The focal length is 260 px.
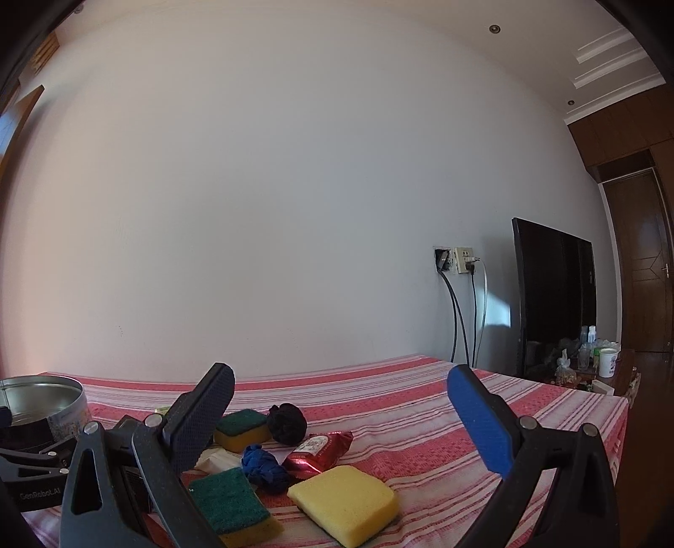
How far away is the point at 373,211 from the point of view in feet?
2.236

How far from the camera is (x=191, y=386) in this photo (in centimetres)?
47.9

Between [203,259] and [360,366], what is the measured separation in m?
0.454

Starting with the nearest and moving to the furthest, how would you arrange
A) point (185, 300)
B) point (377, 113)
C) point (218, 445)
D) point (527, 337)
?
point (218, 445), point (185, 300), point (527, 337), point (377, 113)

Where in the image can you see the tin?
[38, 388]

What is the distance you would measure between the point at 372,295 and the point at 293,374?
28.0cm

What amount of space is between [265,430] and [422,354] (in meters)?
0.547

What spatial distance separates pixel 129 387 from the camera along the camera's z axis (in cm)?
40.6

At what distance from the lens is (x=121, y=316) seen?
0.461 metres

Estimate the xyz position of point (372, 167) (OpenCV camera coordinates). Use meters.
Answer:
(0.089, -0.356, 0.689)

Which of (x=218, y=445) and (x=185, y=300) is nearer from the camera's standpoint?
(x=218, y=445)

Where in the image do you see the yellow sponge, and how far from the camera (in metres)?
[346, 504], 0.129 metres

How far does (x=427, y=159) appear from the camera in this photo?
75.9cm

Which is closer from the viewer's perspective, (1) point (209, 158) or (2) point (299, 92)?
(1) point (209, 158)

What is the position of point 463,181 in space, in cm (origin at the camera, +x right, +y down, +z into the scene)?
(44.0, -39.4, 80.7)

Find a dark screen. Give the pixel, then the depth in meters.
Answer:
(556, 295), 0.698 meters

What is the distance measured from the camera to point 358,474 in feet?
0.534

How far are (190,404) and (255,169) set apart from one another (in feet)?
2.097

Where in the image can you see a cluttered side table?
[590, 363]

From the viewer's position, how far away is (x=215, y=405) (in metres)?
0.083

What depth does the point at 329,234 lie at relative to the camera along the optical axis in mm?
639
